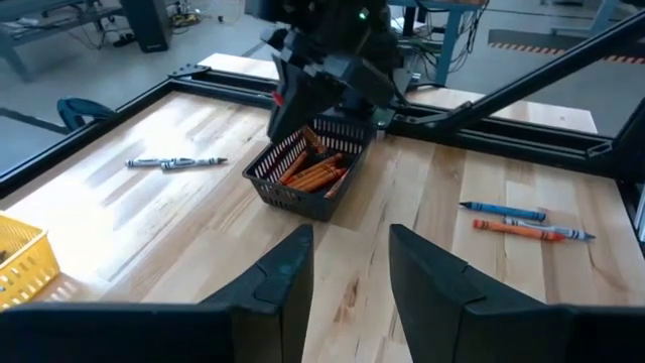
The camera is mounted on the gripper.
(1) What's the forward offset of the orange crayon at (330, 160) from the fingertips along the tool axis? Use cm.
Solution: ~32.9 cm
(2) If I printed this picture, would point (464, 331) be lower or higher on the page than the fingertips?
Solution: lower
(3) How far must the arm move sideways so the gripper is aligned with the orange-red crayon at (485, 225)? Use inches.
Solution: 6.6 in right
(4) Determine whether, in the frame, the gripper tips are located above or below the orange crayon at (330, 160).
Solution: below
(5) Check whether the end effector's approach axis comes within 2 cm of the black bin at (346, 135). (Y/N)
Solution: N
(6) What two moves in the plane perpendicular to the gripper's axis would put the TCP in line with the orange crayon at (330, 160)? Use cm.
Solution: 0.4 cm left, then 6.6 cm down
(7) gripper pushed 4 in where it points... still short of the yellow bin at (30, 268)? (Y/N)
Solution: Y
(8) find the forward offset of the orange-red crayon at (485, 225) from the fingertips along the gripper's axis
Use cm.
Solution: ~22.9 cm
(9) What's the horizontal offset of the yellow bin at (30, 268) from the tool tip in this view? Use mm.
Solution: 283 mm left
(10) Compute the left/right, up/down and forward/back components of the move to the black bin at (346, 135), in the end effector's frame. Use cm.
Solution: 1.8 cm right, then 3.6 cm down, then 35.2 cm forward
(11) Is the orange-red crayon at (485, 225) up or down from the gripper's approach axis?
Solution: down
